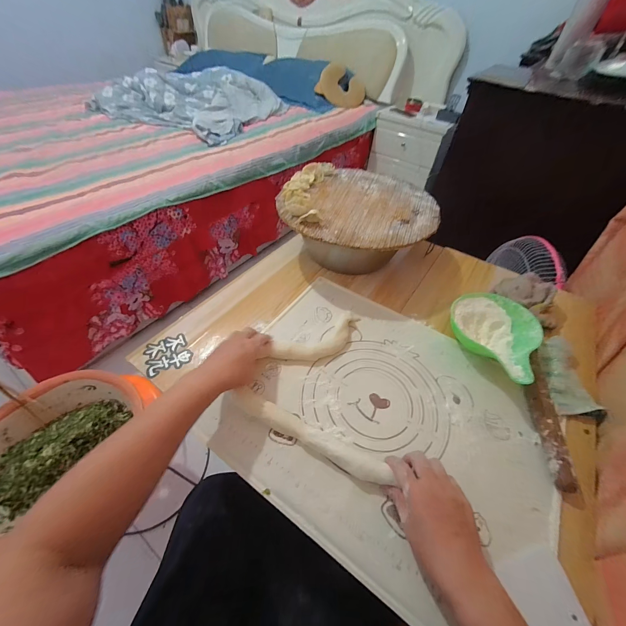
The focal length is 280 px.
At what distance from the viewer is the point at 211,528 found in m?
0.39

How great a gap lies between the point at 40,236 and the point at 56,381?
455mm

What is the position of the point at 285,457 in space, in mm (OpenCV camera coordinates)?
(-38, 203, 389)

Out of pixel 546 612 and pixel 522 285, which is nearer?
pixel 546 612

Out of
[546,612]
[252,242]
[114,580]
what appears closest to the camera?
[546,612]

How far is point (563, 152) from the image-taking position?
1022mm

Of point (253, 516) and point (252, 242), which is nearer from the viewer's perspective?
point (253, 516)

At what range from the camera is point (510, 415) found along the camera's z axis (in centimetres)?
44.6

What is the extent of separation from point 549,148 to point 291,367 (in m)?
1.32

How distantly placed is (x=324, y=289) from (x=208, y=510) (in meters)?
0.44

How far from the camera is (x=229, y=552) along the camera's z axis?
1.286 ft

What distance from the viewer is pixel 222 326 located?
0.55 metres

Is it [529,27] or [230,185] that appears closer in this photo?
[230,185]

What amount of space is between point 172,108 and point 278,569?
1853mm

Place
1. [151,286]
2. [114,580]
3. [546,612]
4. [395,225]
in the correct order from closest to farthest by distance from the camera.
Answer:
[546,612]
[395,225]
[114,580]
[151,286]

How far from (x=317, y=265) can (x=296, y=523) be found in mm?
500

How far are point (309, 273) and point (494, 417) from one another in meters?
0.45

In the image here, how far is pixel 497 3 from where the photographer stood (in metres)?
1.63

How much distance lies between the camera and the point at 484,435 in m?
0.42

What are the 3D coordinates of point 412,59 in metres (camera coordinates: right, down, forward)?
(0.645, -1.644, 1.803)

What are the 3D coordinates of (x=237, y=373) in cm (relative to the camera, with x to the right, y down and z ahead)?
(-10.5, 8.5, 38.6)

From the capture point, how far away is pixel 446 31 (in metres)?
1.62

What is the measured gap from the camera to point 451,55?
1.67 m
